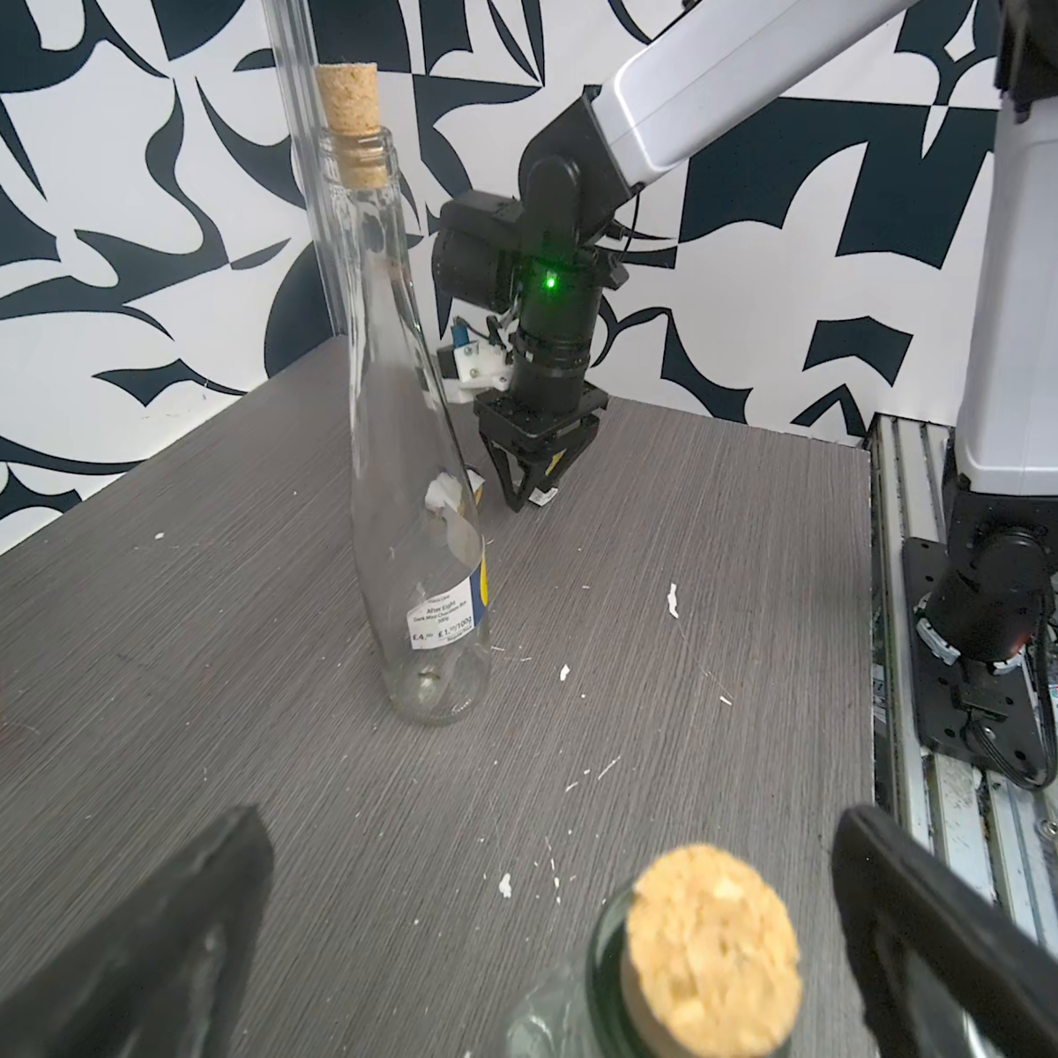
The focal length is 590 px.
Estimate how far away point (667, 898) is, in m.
0.080
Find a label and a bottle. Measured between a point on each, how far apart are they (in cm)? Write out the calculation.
Label: at (446, 616), depth ~ 33.6 cm
Bottle: at (410, 457), depth ~ 29.3 cm
Gap across the image ~ 8.2 cm
Depth gap = 33.6 - 29.3 = 4.3 cm
Straight-line distance = sqrt(gap across the image**2 + depth gap**2) = sqrt(8.2**2 + 4.3**2) = 9.3 cm
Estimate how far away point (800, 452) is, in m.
0.648
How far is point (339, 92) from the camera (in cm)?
20.7
